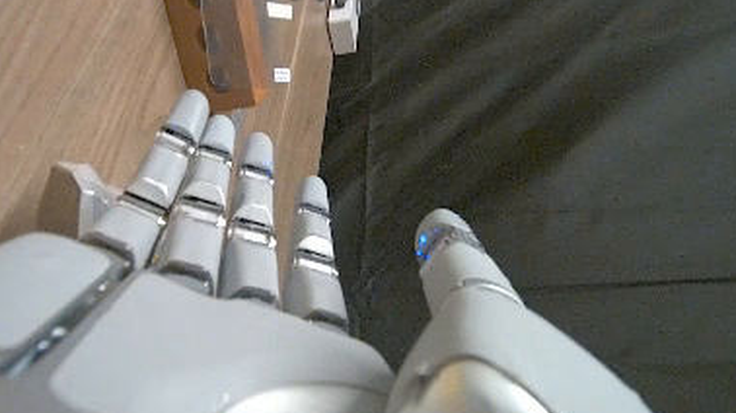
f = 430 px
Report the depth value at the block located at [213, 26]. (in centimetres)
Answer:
29.3 cm
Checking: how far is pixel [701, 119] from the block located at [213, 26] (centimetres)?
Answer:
65.8 cm
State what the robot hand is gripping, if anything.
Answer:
The robot hand isn't gripping anything.
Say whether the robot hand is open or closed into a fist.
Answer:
Open
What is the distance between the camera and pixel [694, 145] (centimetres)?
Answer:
63.8 cm
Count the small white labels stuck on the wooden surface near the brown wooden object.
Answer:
There are two small white labels.
